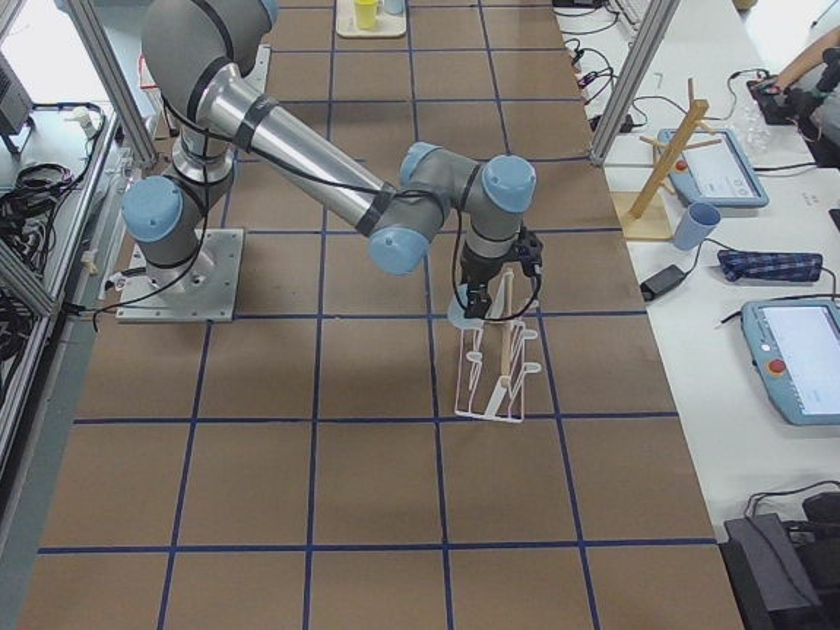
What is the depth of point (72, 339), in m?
2.072
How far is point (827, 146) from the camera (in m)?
1.785
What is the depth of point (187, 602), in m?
0.901
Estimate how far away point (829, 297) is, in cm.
127.1
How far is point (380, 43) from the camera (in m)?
1.674
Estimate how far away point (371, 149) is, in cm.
143.8
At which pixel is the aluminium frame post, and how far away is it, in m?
(634, 79), 1.196 m
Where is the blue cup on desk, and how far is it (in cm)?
(700, 218), 130.1 cm
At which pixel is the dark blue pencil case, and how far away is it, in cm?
(735, 266), 130.5 cm
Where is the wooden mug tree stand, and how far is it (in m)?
(647, 212), 1.399 m
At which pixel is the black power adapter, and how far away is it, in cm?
(672, 275), 129.8 cm
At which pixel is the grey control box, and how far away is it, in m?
(2, 105), 2.191 m
